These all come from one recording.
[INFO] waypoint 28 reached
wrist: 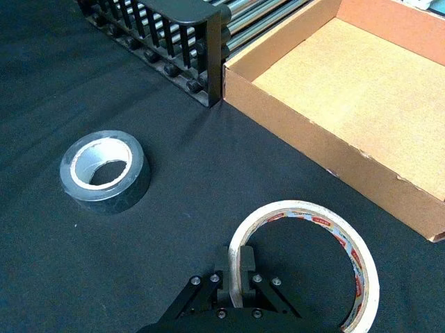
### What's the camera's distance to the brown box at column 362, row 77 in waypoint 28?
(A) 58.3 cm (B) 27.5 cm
B

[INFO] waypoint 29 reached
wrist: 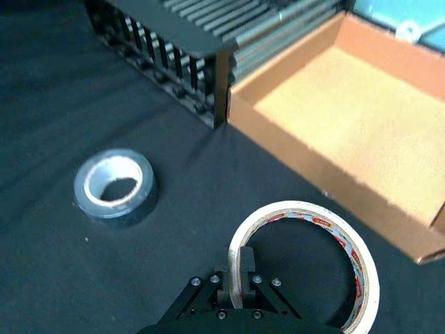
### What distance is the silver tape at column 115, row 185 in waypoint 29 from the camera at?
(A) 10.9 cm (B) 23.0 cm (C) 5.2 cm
B

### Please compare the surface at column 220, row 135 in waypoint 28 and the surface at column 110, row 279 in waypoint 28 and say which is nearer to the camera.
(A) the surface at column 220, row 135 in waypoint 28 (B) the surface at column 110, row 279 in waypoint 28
B

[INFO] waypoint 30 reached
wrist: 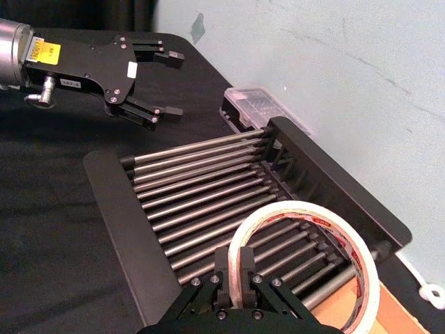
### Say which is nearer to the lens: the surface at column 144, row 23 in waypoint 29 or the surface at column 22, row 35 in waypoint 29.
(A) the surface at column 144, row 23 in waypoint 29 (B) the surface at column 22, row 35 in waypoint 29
A

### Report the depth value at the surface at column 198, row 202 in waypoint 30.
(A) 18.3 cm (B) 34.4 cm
B

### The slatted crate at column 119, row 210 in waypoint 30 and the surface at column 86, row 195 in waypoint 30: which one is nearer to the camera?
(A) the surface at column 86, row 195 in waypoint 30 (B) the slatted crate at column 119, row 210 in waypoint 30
B

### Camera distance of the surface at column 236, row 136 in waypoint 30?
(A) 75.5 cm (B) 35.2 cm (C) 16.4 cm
B

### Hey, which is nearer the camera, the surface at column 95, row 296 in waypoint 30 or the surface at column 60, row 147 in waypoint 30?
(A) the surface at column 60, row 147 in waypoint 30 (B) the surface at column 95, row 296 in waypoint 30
B

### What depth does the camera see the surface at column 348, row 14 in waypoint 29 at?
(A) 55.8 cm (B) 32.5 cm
B

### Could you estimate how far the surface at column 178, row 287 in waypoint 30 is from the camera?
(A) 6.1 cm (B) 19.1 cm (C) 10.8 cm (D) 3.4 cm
B

